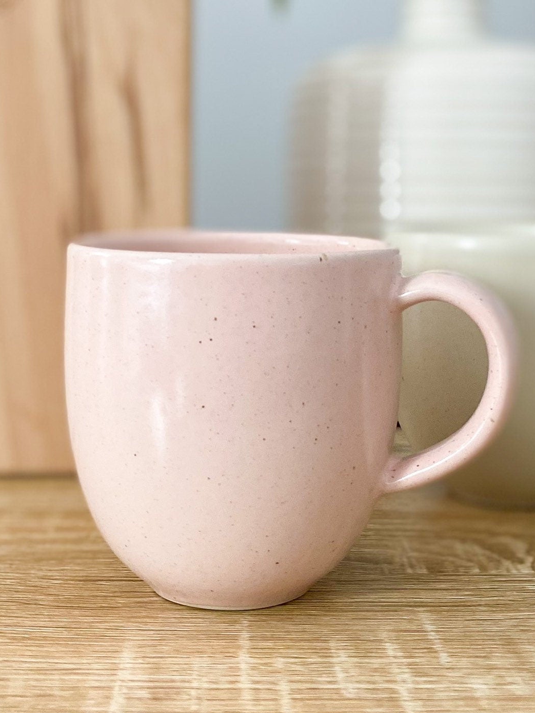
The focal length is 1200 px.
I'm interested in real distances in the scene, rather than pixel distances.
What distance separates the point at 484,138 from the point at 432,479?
31 centimetres

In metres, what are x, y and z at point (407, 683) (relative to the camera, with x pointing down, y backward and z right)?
(0.10, -0.38, 0.04)

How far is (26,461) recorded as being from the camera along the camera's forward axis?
23.2 inches

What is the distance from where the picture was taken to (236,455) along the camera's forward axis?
15.4 inches

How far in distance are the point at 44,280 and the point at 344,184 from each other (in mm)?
221

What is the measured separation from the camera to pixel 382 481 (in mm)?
427

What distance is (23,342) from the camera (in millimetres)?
581

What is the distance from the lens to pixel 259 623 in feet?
1.38

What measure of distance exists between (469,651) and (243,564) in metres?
0.08

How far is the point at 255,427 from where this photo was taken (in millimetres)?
391

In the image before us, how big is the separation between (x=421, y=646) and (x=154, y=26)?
1.06ft

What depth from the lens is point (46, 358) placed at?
583mm

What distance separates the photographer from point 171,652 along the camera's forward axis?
0.40 metres

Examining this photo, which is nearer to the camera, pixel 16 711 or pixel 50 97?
pixel 16 711

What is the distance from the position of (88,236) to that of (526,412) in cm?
20

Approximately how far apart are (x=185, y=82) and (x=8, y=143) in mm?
90

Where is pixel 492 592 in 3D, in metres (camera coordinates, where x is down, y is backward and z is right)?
(0.08, -0.45, 0.08)

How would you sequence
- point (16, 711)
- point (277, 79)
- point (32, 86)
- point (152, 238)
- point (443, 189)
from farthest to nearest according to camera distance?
point (277, 79) → point (443, 189) → point (32, 86) → point (152, 238) → point (16, 711)

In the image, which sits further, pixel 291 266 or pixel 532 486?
pixel 532 486

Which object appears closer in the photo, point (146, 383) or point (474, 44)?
point (146, 383)

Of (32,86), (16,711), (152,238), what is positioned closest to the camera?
(16,711)

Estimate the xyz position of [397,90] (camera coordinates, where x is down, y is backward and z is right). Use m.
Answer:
(-0.16, -0.70, 0.08)

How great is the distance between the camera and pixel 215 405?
1.28 feet
